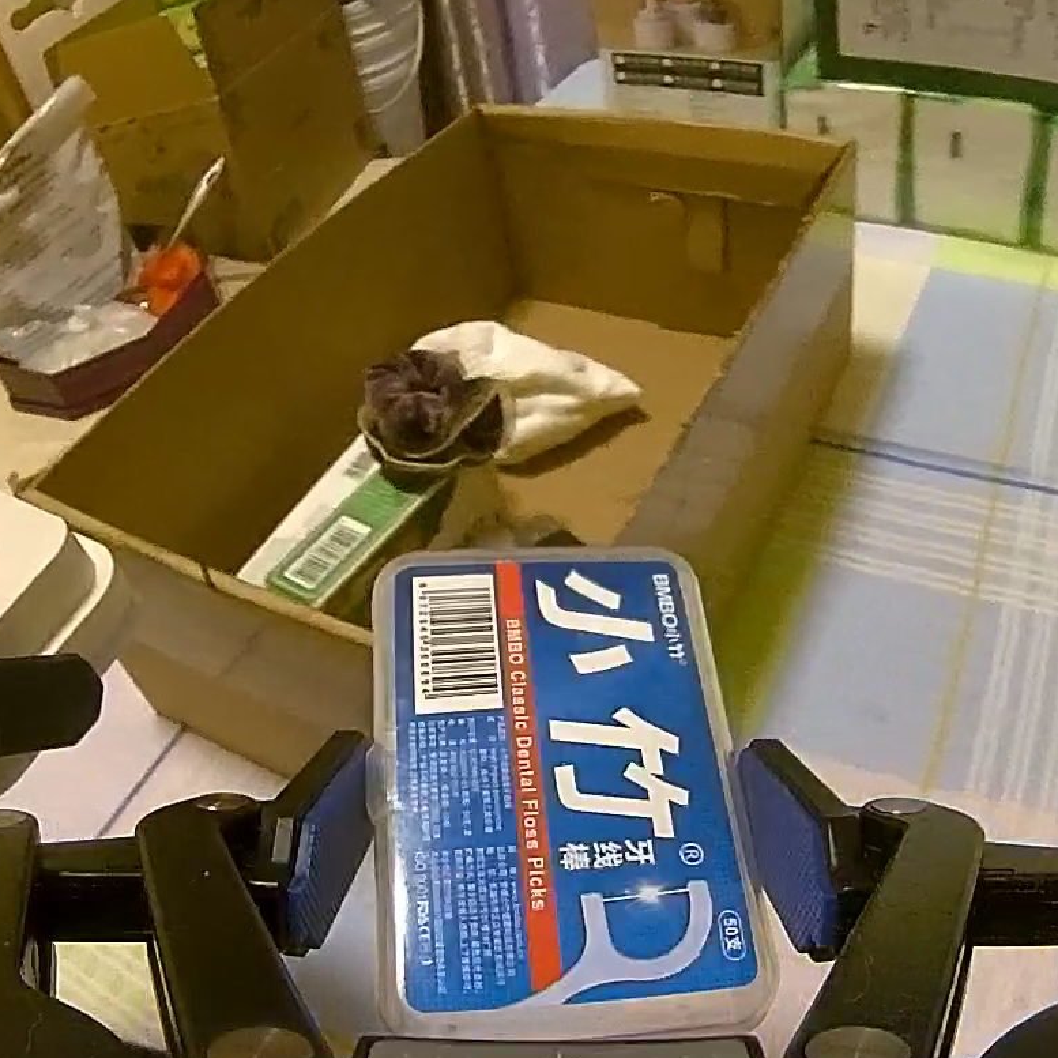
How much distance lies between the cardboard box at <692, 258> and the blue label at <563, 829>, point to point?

44.9cm

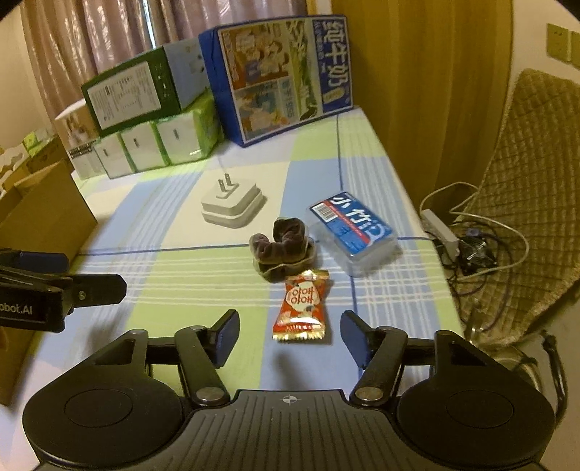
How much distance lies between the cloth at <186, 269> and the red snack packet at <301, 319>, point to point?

14.7cm

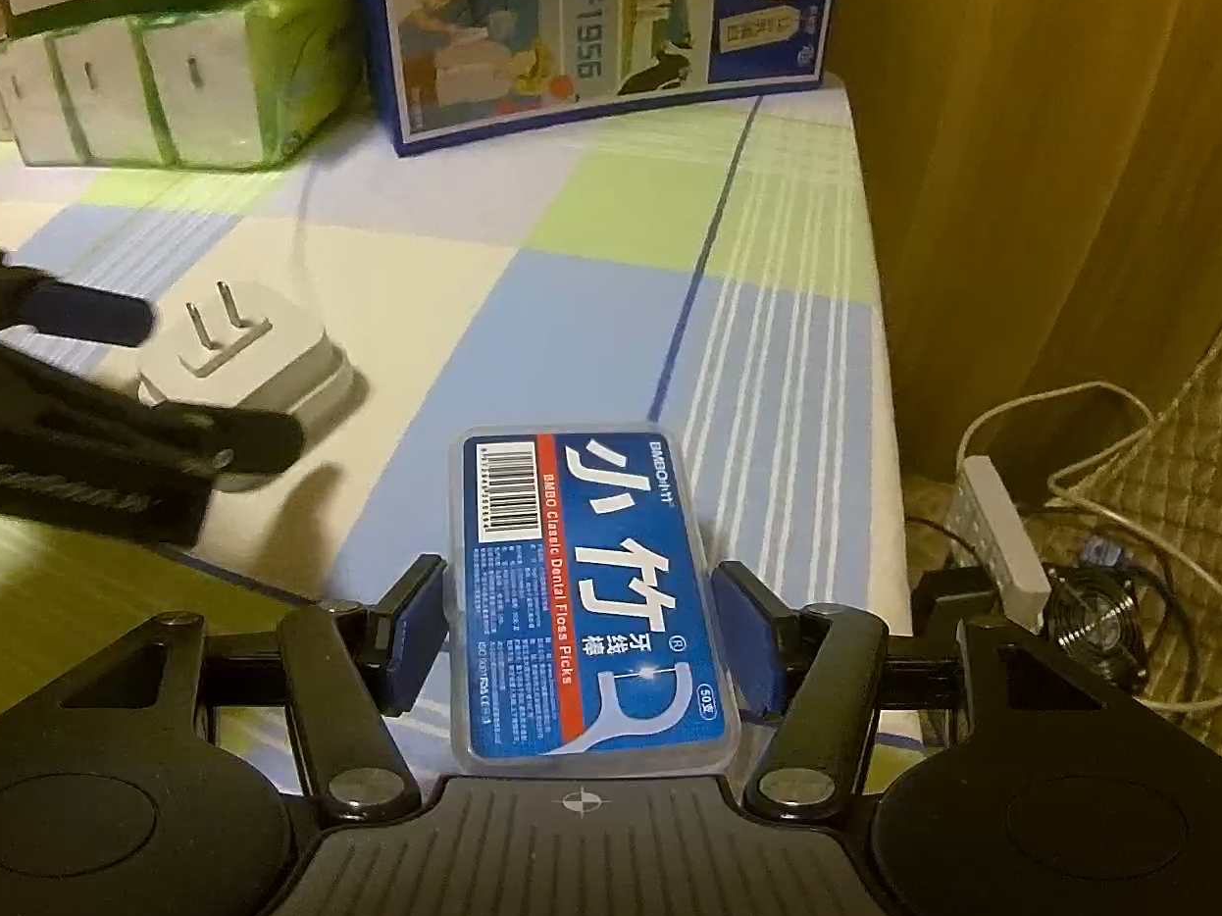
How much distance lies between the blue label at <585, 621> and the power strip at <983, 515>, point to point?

49.5cm

